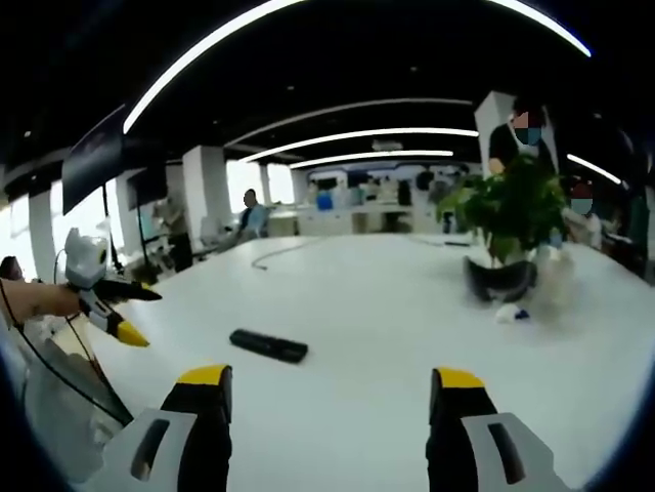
(1) camera to the spot at x=423, y=180 distance pls
Use feet. A rough figure will do. Use a full sentence.
Solution: The depth at the spot at x=423, y=180 is 11 ft.
(2) Is the spot at x=206, y=149 less than 7 ft out from the lens? Reply YES or NO.
Solution: NO
(3) How far is the spot at x=227, y=239 from me, looking through this camera, in feet? A rough figure will do. Use a full sentence.
Solution: The spot at x=227, y=239 sits 8 ft from the camera.
(4) camera to the spot at x=418, y=211 distance pls
Use feet. A rough figure will do. Use a full sentence.
Solution: The camera is separated from the spot at x=418, y=211 by 8 ft.
(5) From where the camera sits, does the spot at x=507, y=334 lie nearer than the spot at x=486, y=388? Reply YES or NO.
Solution: NO
(6) Let me check the distance from the spot at x=206, y=149 to the spot at x=418, y=211. Use feet. A rough figure will do. Use a full sentence.
Solution: The segment joining the spot at x=206, y=149 and the spot at x=418, y=211 has a length of 12 ft.
